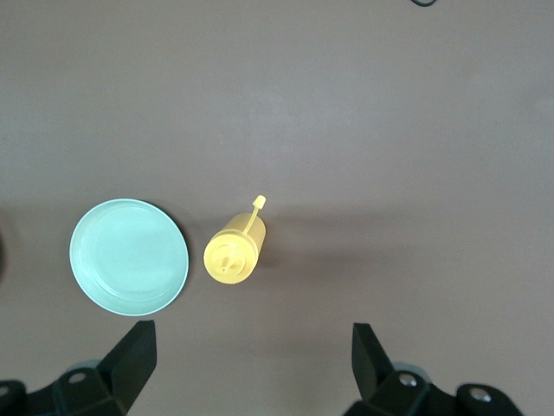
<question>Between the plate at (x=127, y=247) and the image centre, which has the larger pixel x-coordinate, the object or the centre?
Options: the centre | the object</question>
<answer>the centre</answer>
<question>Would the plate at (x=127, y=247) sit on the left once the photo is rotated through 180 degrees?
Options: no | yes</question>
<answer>no</answer>
